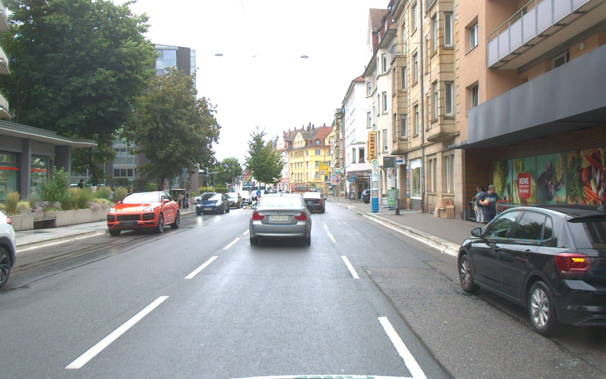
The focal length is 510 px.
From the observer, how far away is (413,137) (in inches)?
1358

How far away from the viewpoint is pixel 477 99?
74.7ft

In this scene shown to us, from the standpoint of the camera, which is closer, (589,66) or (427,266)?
(427,266)

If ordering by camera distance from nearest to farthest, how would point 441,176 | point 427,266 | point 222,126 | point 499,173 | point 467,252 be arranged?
point 467,252
point 427,266
point 499,173
point 441,176
point 222,126

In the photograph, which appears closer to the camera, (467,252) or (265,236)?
(467,252)

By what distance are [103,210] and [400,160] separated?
2045 centimetres

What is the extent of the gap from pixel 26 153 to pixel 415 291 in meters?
27.4

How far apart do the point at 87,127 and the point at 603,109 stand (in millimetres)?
36724

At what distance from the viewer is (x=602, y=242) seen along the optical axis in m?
5.90

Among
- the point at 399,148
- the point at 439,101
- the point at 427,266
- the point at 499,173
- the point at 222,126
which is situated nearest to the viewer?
the point at 427,266

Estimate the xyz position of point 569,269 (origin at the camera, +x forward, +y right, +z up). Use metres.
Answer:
(5.52, 2.83, -0.86)

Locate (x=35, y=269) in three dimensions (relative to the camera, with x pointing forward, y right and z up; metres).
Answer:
(11.23, -6.01, -1.74)

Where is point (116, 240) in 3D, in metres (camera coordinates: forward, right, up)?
(17.39, -6.54, -1.76)

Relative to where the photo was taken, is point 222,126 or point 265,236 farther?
point 222,126

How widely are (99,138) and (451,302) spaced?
4020 cm

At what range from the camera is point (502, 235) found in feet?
25.3

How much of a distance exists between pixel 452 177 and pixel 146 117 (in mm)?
30580

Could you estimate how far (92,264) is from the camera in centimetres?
1149

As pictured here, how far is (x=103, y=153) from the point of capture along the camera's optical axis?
52104 millimetres

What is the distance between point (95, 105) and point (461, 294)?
36489 mm

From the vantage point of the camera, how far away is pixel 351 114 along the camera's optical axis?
7772cm

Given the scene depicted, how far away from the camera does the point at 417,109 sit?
34.2 meters

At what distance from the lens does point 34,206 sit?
2353 cm
